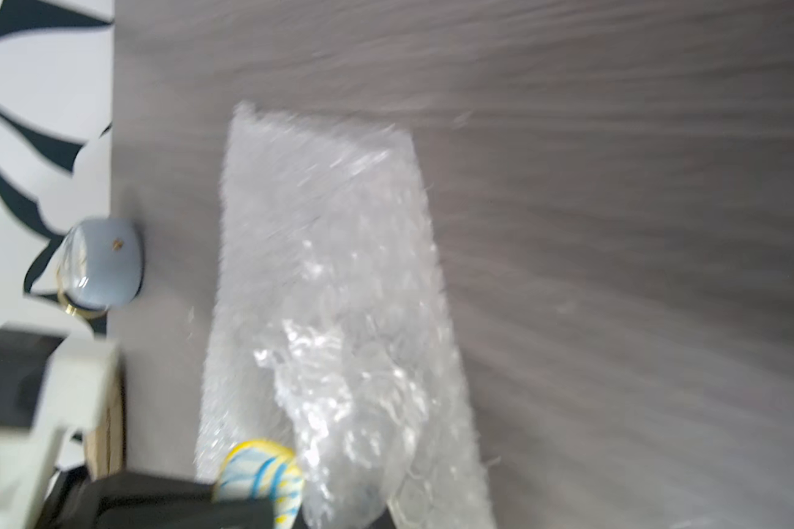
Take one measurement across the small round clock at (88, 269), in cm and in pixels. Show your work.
Physical size ≈ 8.6 cm
Opposite edges: (57, 269), (144, 269)
Size in pixels = 144 − 57 = 87 px
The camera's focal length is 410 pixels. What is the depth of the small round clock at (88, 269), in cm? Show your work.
Distance from the camera = focal length × physical size ÷ size in pixels = 410 × 8.6 ÷ 87 = 40.5 cm
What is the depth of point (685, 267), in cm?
11.3
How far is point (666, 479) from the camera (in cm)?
11.9
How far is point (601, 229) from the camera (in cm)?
12.7
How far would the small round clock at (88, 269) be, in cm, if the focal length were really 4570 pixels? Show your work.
Distance from the camera = focal length × physical size ÷ size in pixels = 4570 × 8.6 ÷ 87 = 451.7 cm
